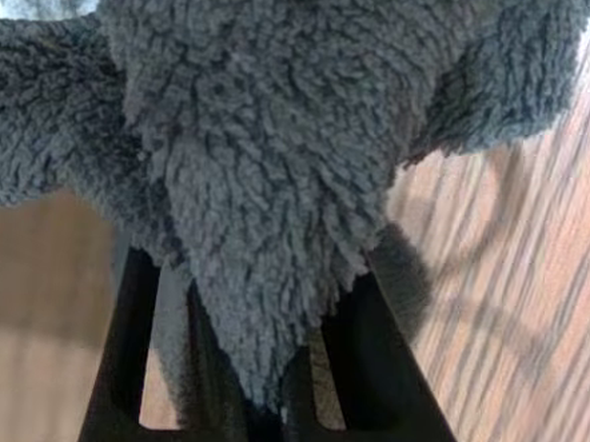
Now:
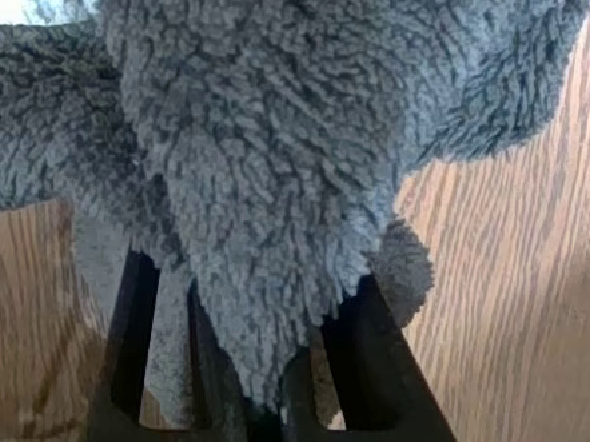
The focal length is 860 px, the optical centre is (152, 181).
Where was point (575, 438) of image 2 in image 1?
out of view
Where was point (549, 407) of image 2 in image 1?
out of view
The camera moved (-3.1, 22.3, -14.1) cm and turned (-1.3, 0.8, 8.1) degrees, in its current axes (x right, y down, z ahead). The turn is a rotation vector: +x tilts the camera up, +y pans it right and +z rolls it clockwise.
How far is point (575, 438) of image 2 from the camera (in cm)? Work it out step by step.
Same point in image 1: out of view, so can't triangulate
Depth by eye ~ 54.1 cm
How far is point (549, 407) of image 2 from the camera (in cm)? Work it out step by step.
Same point in image 1: out of view, so can't triangulate
Depth by eye ~ 53.1 cm
